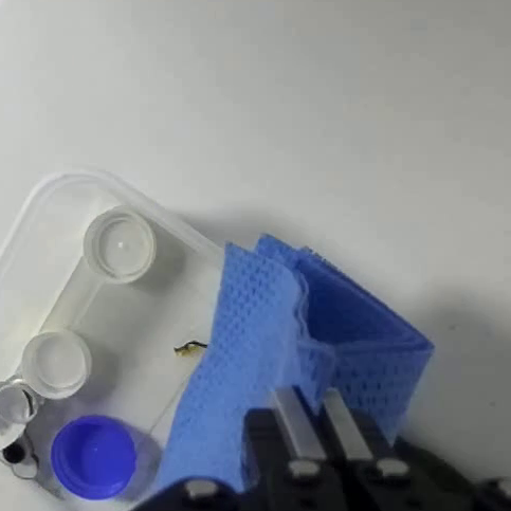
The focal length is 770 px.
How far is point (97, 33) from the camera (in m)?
0.316
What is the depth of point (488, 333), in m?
0.314
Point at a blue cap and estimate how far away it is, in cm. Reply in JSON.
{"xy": [94, 458], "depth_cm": 35.8}
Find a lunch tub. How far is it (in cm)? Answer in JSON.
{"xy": [147, 332], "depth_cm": 34.2}
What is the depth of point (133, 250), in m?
0.334
